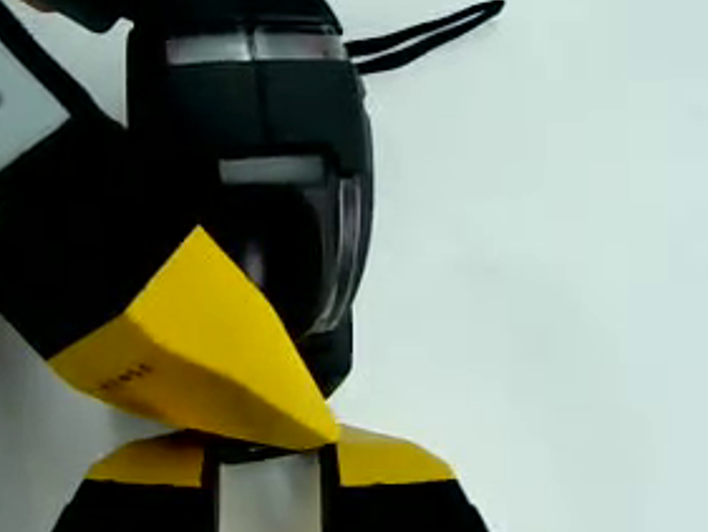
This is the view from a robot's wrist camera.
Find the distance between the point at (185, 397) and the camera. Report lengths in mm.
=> About 77 mm.
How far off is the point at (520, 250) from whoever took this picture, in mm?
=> About 167 mm.
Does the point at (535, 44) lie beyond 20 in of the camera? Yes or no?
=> No.
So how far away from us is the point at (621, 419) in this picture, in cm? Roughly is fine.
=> About 14 cm.
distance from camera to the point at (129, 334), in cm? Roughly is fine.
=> About 7 cm.
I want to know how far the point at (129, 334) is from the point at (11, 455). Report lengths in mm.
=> About 87 mm.
